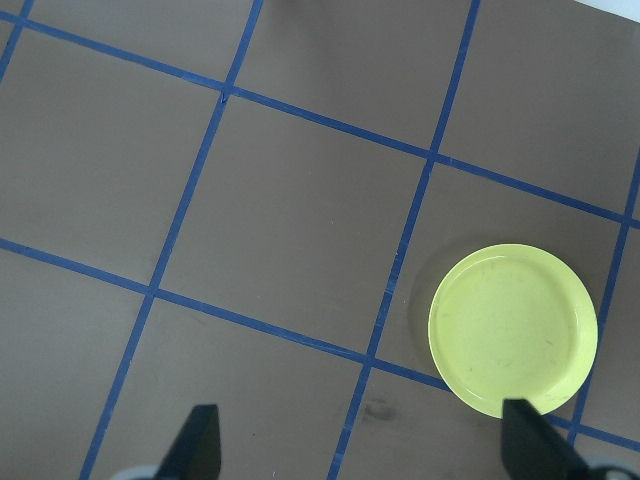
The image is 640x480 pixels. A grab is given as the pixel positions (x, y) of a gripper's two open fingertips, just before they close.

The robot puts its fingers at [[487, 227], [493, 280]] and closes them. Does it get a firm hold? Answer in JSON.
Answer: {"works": true}

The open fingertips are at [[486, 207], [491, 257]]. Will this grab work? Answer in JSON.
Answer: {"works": false, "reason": "finger_hits_object"}

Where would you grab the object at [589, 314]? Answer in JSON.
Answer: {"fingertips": [[501, 230], [504, 277]]}

